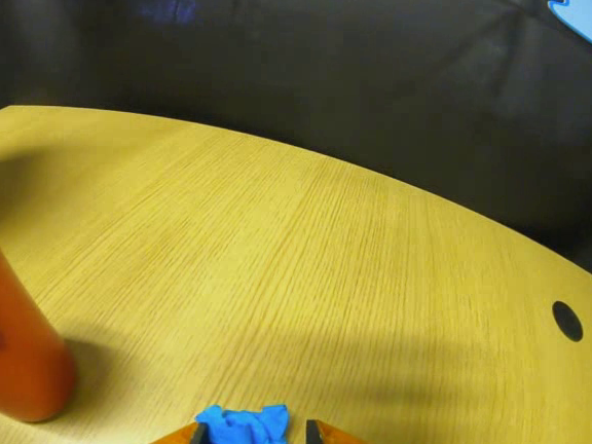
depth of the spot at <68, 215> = 214 millimetres
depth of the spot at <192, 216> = 236 millimetres
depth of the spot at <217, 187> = 279 millimetres
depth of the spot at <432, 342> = 177 millimetres
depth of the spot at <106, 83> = 471 millimetres
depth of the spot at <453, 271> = 244 millimetres
